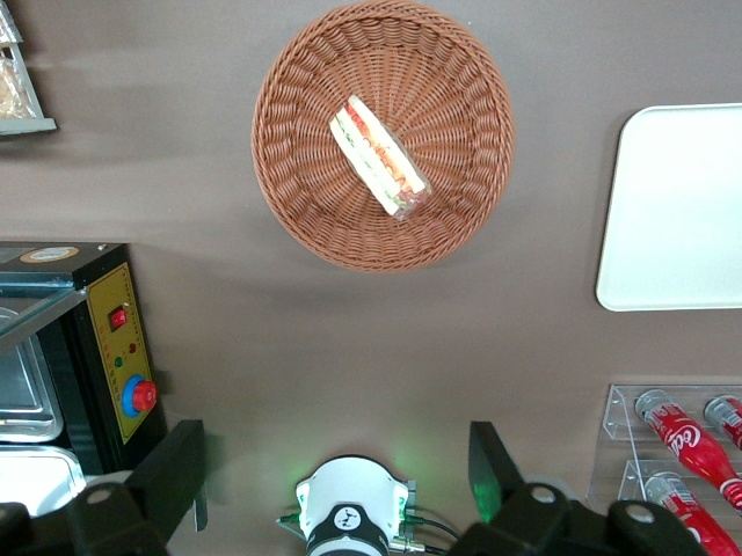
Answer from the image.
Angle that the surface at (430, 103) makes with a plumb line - 89 degrees
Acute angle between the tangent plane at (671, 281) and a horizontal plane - 0 degrees
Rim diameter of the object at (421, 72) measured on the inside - 10.8 in
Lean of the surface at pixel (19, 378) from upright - 83 degrees
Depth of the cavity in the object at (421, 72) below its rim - 1.7 in
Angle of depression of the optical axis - 69 degrees
